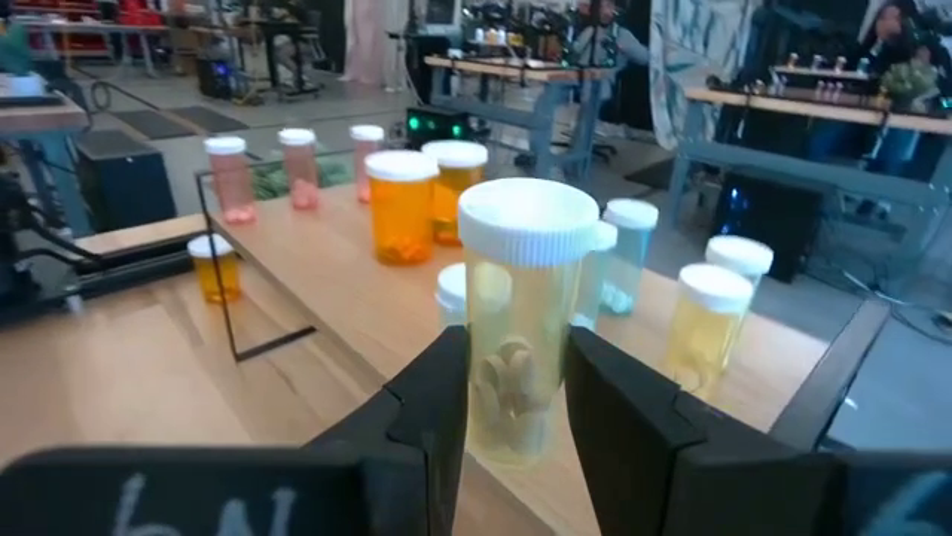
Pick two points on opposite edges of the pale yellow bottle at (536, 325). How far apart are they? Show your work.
Actual size ≈ 6.2 cm
Opposite edges: (530, 178), (542, 440)
Size in pixels = sqrt((542 - 530)^2 + (440 - 178)^2) = 262 px
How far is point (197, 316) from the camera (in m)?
0.51
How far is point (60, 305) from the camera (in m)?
0.50
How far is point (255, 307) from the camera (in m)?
0.53
